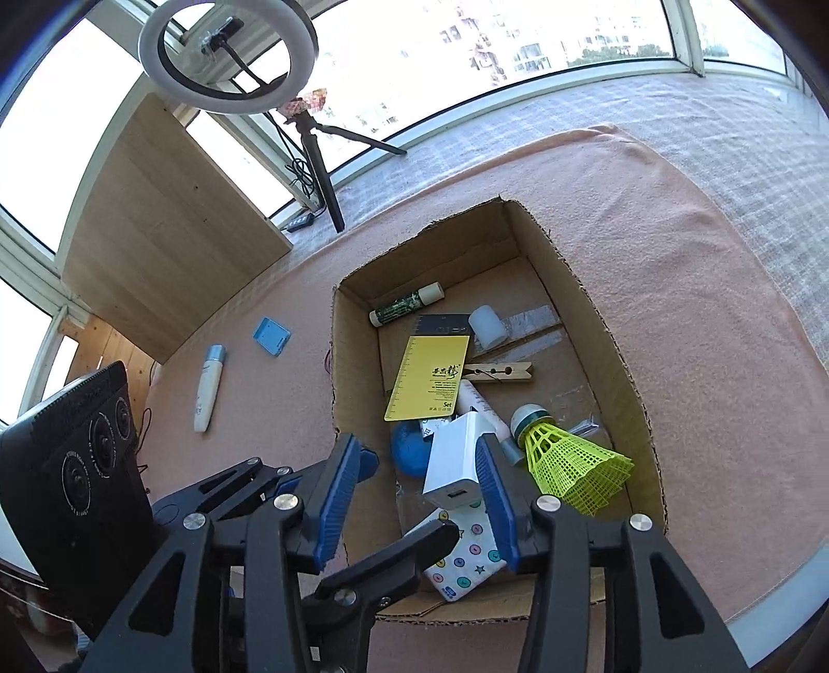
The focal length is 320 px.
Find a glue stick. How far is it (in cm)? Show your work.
Position in the image: (407, 304)
Edges: (370, 321), (442, 288)
Apparent span = sqrt((442 - 370)^2 + (321 - 288)^2) = 79 px
Actual span ≈ 7.2 cm
Distance from the camera = focal length * actual span / apparent span = 320 * 7.2 / 79 = 29.2 cm
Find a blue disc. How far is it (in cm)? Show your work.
Position in the image: (407, 449)
Edges: (406, 475), (414, 420)
Apparent span = sqrt((414 - 406)^2 + (475 - 420)^2) = 56 px
Actual span ≈ 4.0 cm
Distance from the camera = focal length * actual span / apparent span = 320 * 4.0 / 56 = 22.9 cm
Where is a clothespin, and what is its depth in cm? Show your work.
Position in the image: (500, 371)
Edges: (463, 374), (531, 372)
Apparent span = sqrt((531 - 463)^2 + (374 - 372)^2) = 68 px
Actual span ≈ 4.9 cm
Distance from the camera = focal length * actual span / apparent span = 320 * 4.9 / 68 = 23.1 cm
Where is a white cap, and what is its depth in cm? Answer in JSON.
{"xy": [488, 326], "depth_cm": 22.9}
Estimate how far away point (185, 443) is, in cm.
43.2
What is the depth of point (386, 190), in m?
0.434
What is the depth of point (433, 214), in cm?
34.8
